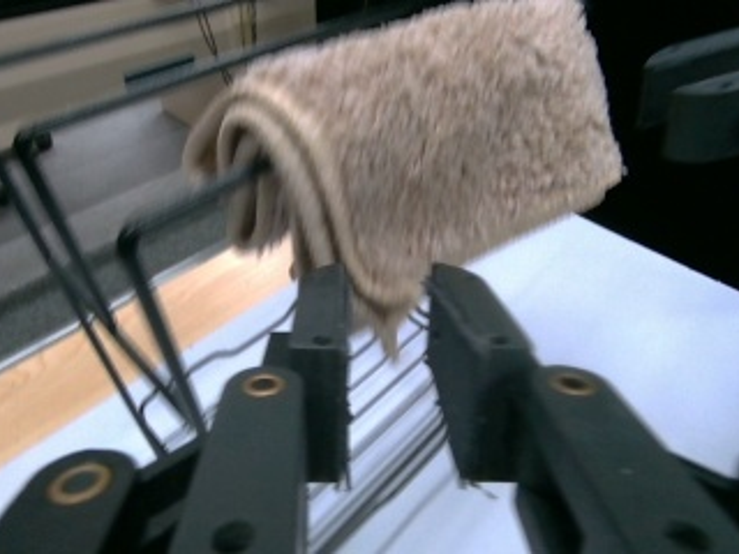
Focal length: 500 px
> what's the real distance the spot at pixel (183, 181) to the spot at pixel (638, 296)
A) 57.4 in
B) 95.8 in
A)
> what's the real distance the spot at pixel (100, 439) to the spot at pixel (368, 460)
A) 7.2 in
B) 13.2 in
A)
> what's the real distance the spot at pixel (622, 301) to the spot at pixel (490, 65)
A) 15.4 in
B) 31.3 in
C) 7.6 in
A)
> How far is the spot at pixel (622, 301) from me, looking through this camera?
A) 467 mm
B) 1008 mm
A)
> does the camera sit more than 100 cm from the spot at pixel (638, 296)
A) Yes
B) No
B)
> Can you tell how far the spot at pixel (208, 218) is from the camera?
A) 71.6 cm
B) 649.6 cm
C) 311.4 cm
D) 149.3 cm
D)
